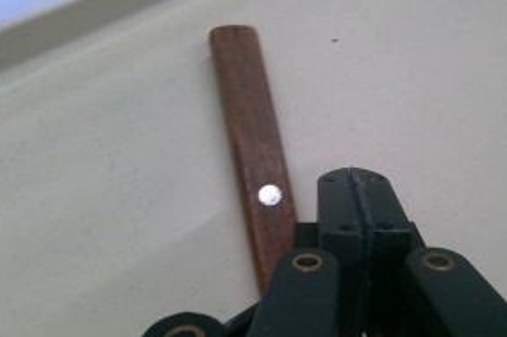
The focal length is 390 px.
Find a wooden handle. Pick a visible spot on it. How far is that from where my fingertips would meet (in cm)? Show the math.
Where the fingertips would meet: at (343, 203), depth ≈ 11.2 cm
Wooden handle: at (234, 40), depth ≈ 13.0 cm
Ahead = object depth - fingertip depth = 13.0 - 11.2 = 1.8 cm
Right of the fingertips ≈ -3.5 cm
Down from the fingertips ≈ -5.5 cm
Distance = √(ahead² + right² + down²) = √(1.8² + (-3.5)² + (-5.5)²) = 6.8 cm
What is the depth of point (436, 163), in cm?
13.7
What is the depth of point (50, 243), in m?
0.10
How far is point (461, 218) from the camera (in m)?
0.13
